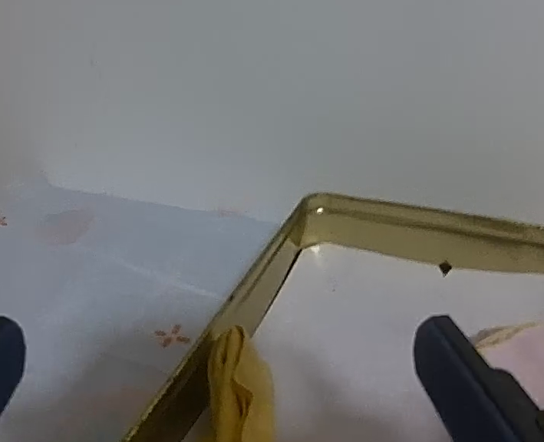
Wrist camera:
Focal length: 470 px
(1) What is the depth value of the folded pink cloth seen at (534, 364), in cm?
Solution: 18.0
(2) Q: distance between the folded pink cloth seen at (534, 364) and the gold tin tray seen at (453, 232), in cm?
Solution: 10.9
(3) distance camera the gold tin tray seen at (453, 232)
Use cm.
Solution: 27.2
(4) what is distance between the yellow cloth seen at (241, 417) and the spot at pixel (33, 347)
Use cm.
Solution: 13.9
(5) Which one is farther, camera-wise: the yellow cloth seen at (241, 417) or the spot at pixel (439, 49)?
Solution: spot at pixel (439, 49)
